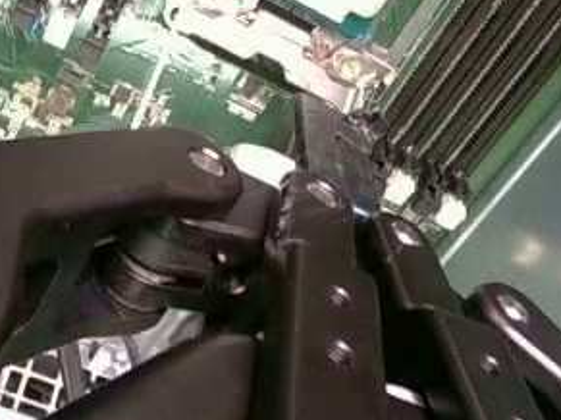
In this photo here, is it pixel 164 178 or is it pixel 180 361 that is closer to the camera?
pixel 180 361

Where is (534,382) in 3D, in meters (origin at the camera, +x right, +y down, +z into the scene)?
(0.037, 0.025, 0.111)

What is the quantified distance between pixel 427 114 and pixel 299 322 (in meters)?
0.17

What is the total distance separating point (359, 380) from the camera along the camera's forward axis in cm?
8.1

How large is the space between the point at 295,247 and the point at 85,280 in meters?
0.03

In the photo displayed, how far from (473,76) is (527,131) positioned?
1.16 inches

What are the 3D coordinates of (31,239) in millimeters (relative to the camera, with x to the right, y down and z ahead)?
(-27, 3, 82)

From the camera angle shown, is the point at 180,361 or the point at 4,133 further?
the point at 4,133

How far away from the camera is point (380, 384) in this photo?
0.08 m

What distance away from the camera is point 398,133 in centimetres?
24.9

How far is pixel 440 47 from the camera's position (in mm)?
233

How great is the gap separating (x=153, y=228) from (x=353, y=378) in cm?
3.7

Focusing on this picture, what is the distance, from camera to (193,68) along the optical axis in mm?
237

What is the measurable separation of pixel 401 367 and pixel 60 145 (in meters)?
0.05

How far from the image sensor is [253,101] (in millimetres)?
244

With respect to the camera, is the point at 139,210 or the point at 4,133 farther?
the point at 4,133

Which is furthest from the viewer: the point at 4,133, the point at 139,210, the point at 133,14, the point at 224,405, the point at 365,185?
the point at 4,133

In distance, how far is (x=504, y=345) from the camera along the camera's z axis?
10.3cm

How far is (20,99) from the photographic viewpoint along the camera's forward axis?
241 millimetres

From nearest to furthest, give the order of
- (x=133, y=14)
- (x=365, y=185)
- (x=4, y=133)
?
1. (x=365, y=185)
2. (x=133, y=14)
3. (x=4, y=133)

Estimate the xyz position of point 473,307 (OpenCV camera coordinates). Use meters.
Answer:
(0.031, 0.015, 0.123)

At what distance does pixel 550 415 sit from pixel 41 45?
0.18m

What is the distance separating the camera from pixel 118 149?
103 millimetres
